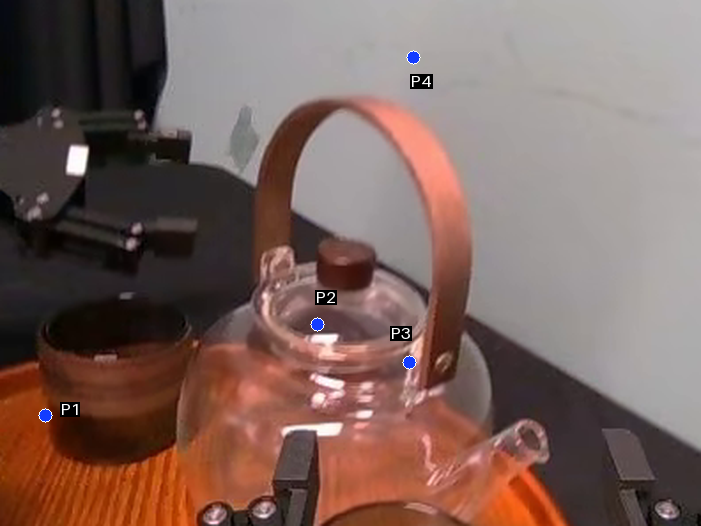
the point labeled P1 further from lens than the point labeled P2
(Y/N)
Y
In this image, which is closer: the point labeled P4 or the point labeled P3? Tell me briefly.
The point labeled P3 sits closer.
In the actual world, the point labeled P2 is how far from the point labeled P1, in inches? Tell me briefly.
It comes to 7.2 inches.
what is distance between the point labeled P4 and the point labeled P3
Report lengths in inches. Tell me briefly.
Roughly 14.1 inches.
